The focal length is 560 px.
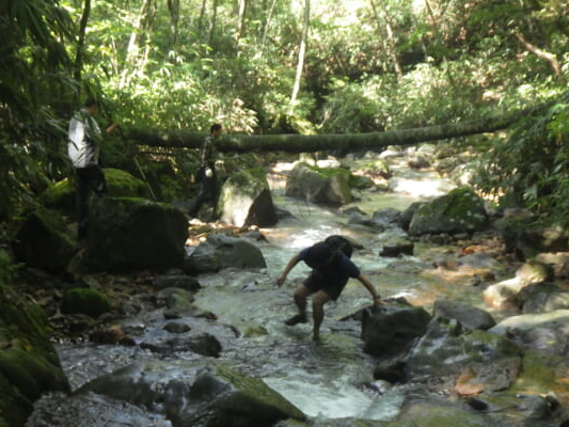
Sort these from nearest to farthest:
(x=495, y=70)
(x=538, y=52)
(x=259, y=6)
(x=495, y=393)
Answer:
(x=495, y=393) → (x=538, y=52) → (x=495, y=70) → (x=259, y=6)

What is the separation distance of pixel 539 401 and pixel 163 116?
29.9ft

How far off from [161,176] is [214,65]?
5175 millimetres

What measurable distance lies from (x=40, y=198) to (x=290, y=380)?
4.98 metres

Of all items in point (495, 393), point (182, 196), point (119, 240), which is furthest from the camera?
point (182, 196)

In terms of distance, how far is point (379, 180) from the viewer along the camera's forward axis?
17.0 meters

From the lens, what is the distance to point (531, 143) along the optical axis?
31.2 feet

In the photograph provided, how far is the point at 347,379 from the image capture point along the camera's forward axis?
5190mm

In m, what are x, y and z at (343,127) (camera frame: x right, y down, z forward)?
(2.21, -3.24, 21.03)

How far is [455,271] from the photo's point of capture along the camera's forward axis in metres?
8.85

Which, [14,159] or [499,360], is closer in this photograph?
[14,159]

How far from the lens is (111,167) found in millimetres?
10286

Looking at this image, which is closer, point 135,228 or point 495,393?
point 495,393

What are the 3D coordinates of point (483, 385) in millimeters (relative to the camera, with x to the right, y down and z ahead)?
(1713, 1487, 4802)

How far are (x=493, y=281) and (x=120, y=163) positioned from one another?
22.4 feet

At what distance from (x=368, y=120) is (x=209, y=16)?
7.14m

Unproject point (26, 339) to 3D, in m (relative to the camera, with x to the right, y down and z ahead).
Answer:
(-1.99, 0.97, 4.31)

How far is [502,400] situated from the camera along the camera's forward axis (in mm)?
4578

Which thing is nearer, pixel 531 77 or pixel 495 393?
pixel 495 393

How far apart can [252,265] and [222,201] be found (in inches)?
120

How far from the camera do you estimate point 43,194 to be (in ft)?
27.1

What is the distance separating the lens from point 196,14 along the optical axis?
22516 mm

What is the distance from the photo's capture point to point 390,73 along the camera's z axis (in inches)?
900
